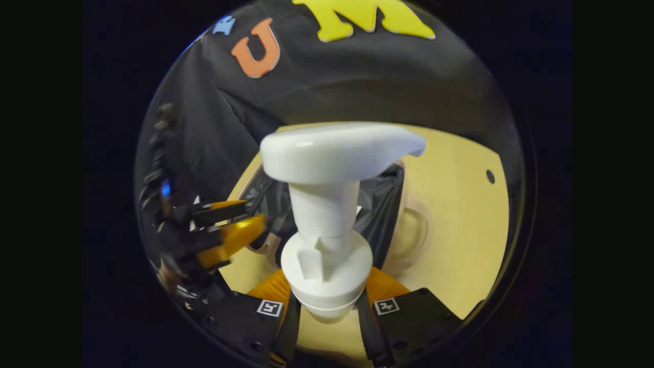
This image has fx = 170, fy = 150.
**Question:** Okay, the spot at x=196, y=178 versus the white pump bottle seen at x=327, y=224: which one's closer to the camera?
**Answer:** The white pump bottle seen at x=327, y=224

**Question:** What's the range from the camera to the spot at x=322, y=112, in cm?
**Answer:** 62.1 centimeters

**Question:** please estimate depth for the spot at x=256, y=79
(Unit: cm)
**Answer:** 43.7 centimeters

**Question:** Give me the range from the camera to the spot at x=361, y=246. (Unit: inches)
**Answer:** 3.3 inches

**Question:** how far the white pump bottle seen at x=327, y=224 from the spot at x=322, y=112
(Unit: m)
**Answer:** 0.705 meters

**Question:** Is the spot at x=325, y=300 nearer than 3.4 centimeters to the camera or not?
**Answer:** No

